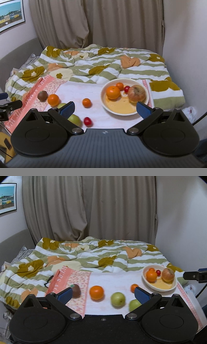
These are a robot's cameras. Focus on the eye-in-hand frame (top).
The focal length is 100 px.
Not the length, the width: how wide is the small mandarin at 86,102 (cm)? 3.8
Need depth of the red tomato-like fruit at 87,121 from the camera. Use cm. 30.8
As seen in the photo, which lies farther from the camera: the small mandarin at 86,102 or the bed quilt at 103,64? bed quilt
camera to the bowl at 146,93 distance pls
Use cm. 37.2
